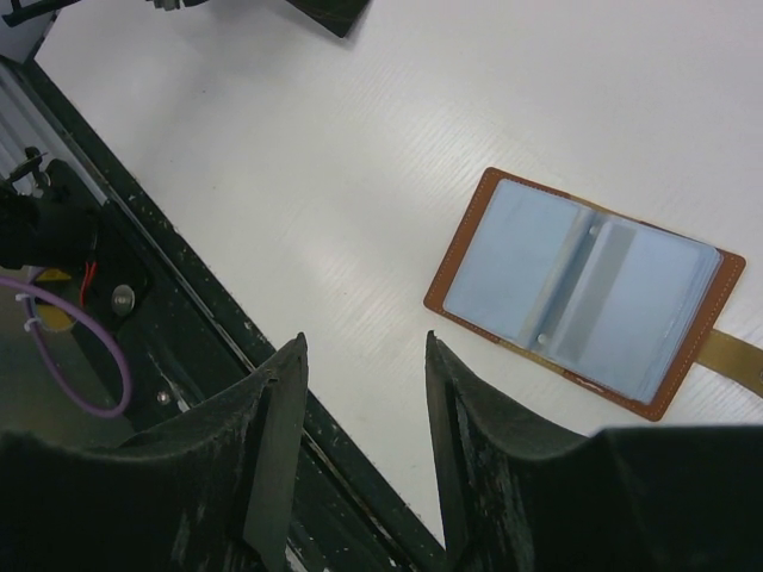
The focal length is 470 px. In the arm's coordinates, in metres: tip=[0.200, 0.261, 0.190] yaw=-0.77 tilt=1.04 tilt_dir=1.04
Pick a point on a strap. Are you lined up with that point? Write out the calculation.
Strap: pixel (730, 356)
Spot straight below the gripper: (477, 346)
Error right in the picture ≈ 0.141 m
Error up in the picture ≈ -0.009 m
Picture right, in the arm's axes = (cos(yaw), sin(yaw)) = (cos(-0.77), sin(-0.77)) = (0.718, -0.696)
Picture up, in the arm's axes = (-sin(yaw), cos(yaw)) = (0.696, 0.718)
Move = error right × picture right + error up × picture up = 0.141 × (0.718, -0.696) + (-0.009) × (0.696, 0.718) = (0.095, -0.105) m
Target = tip + move = (0.200, 0.261) + (0.095, -0.105) = (0.295, 0.156) m
Distance to move = √(0.095² + (-0.105)²) = 0.142 m
Lined up (within 0.02 m)? 0.142 ≥ 0.02, so no
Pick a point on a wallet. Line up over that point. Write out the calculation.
Wallet: pixel (610, 298)
Spot straight below the gripper: (477, 346)
Error right in the picture ≈ 0.082 m
Error up in the picture ≈ 0.026 m
Picture right, in the arm's axes = (cos(yaw), sin(yaw)) = (cos(-0.77), sin(-0.77)) = (0.718, -0.696)
Picture up, in the arm's axes = (-sin(yaw), cos(yaw)) = (0.696, 0.718)
Move = error right × picture right + error up × picture up = 0.082 × (0.718, -0.696) + 0.026 × (0.696, 0.718) = (0.077, -0.038) m
Target = tip + move = (0.200, 0.261) + (0.077, -0.038) = (0.277, 0.223) m
Distance to move = √(0.077² + (-0.038)²) = 0.086 m
Lined up already (within 0.02 m)? 0.086 ≥ 0.02, so no
